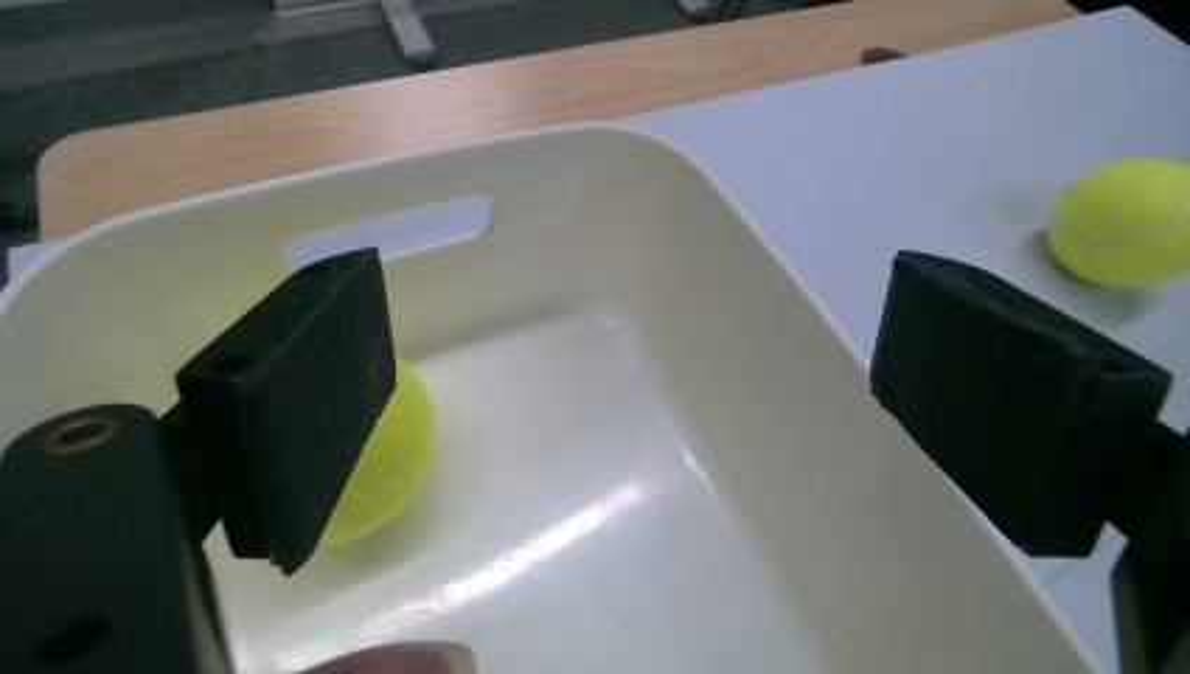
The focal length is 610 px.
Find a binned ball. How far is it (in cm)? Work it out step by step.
Position in the image: (380, 456)
Edge pixels: (361, 538), (425, 388)
Apparent size = √((425 - 361)² + (538 - 388)²) = 163 px
Actual size ≈ 5.0 cm
Depth = focal length · actual size / apparent size = 610 · 5.0 / 163 = 18.7 cm
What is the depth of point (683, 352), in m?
0.243
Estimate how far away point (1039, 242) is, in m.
0.346
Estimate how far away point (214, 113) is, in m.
0.349
